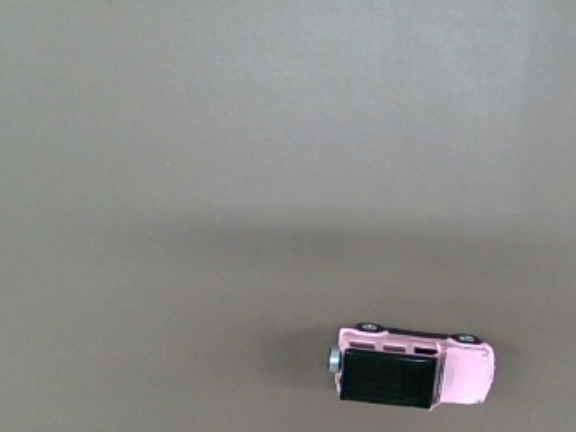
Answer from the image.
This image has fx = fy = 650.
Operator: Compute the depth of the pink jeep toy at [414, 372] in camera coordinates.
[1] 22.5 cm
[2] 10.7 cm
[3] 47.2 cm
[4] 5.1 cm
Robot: 3
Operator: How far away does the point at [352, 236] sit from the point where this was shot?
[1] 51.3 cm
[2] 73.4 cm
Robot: 1
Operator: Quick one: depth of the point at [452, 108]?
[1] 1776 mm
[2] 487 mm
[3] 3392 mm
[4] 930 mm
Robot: 2
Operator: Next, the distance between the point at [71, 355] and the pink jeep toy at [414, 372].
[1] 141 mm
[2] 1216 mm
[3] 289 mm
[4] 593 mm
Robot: 3
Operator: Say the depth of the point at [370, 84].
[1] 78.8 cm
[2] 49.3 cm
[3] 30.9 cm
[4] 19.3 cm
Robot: 2
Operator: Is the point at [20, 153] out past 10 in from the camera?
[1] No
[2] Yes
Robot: 2
